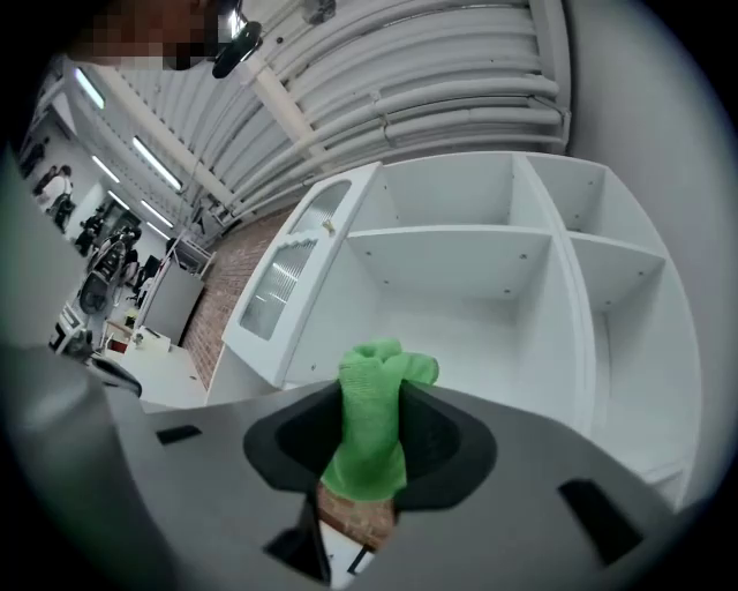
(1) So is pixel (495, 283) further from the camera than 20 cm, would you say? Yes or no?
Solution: Yes
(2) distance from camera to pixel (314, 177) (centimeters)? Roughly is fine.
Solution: I'd estimate 130 cm.
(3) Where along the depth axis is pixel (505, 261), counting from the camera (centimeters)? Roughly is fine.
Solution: Roughly 28 cm from the viewpoint.
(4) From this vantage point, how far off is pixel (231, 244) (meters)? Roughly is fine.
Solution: 2.19 m, roughly.
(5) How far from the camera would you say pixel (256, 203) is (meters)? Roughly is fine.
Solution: Roughly 1.77 m from the viewpoint.
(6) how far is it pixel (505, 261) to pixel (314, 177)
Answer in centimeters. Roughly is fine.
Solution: ~159 cm
